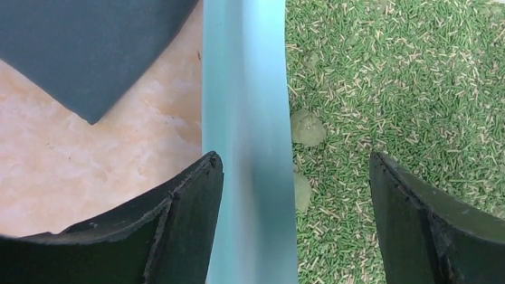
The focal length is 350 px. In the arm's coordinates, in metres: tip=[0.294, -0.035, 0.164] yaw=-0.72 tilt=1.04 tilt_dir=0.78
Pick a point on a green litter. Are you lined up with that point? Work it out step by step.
Green litter: pixel (413, 68)
Spot straight below the gripper: (296, 161)
Gap right in the picture ~ 0.118 m
Gap up in the picture ~ 0.087 m
Picture right, in the arm's axes = (cos(yaw), sin(yaw)) = (cos(-0.72), sin(-0.72)) = (0.752, -0.659)
Picture up, in the arm's axes = (-sin(yaw), cos(yaw)) = (0.659, 0.752)
Move = gap right * picture right + gap up * picture up = 0.118 * (0.752, -0.659) + 0.087 * (0.659, 0.752) = (0.146, -0.012) m
New position = tip + move = (0.294, -0.035) + (0.146, -0.012) = (0.440, -0.047) m
Length of the move = sqrt(0.146**2 + (-0.012)**2) = 0.146 m
Lined up (within 0.02 m)? 0.146 >= 0.02, so no
